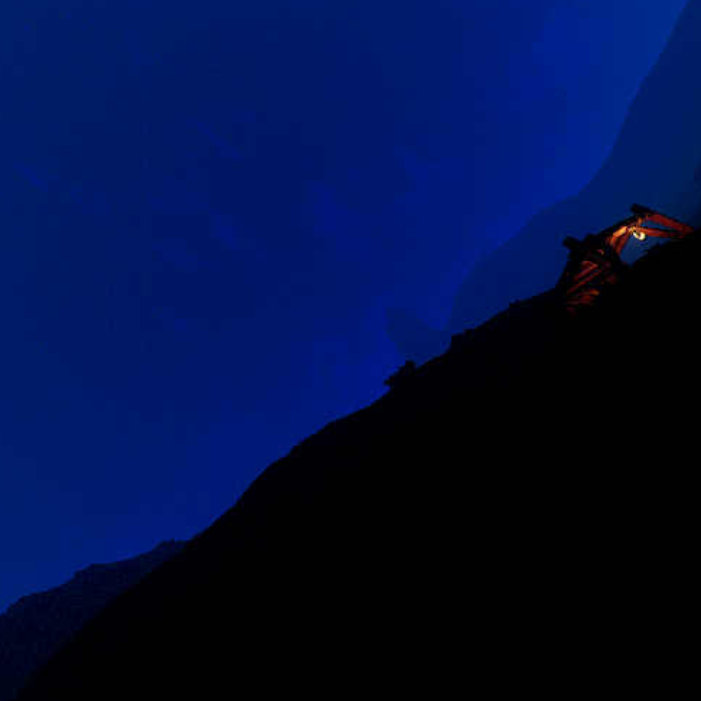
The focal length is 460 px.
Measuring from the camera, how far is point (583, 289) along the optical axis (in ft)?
47.1

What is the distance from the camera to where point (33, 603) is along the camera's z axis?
30.1 metres

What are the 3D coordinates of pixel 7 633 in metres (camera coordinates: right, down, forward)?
(-18.48, 15.56, 27.35)

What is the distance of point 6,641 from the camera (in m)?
26.8

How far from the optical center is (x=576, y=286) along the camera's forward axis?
13.2m

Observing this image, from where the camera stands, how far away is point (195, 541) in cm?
1193

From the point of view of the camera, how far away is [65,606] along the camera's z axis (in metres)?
29.1

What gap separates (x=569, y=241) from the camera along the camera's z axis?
11.1 metres

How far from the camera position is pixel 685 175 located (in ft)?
213

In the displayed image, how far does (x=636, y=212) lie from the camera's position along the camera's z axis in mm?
13266
